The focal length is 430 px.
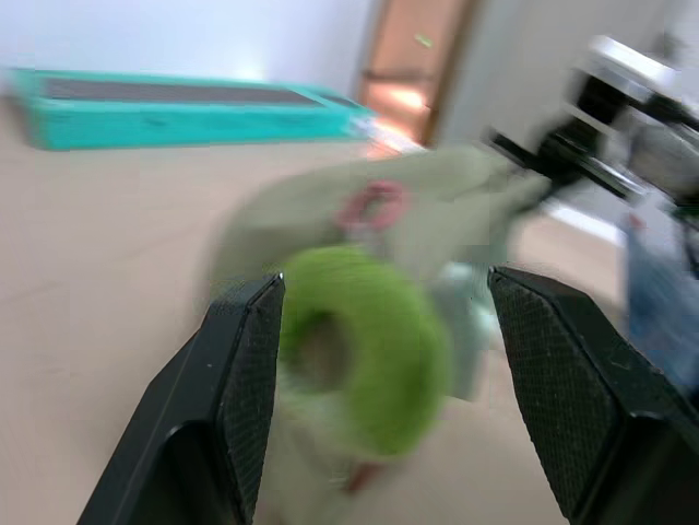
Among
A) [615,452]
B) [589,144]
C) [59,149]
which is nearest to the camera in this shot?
[615,452]

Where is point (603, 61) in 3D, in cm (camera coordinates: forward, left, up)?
(26.7, -15.7, 12.8)

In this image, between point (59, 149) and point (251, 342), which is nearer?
point (251, 342)

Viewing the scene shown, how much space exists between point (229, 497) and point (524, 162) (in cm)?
30.0

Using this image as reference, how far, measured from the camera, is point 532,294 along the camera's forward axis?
3.19 inches

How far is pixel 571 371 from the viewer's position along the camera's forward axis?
0.067 meters

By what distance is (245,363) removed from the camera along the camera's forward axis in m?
0.069

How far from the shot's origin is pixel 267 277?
9.3 cm

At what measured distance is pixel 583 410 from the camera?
0.063 meters

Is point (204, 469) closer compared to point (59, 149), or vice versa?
point (204, 469)

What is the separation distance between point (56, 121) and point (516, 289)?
0.505m

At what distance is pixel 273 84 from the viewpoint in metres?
0.757

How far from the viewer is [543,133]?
0.303 metres

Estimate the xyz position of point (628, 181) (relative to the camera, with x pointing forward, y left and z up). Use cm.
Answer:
(29.4, -19.0, 5.8)

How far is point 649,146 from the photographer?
0.304 meters

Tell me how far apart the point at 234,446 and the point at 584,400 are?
52mm

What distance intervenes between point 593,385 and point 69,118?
529 mm
